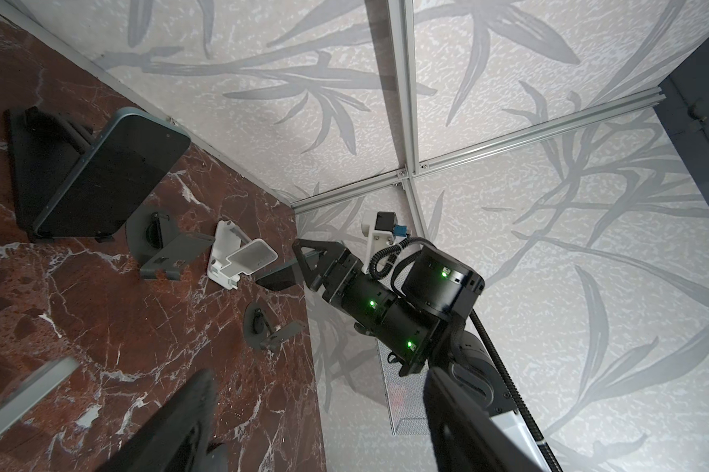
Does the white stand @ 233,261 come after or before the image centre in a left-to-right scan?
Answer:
before
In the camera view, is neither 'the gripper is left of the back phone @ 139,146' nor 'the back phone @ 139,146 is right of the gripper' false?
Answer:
no
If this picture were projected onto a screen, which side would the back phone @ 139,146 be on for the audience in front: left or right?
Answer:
left
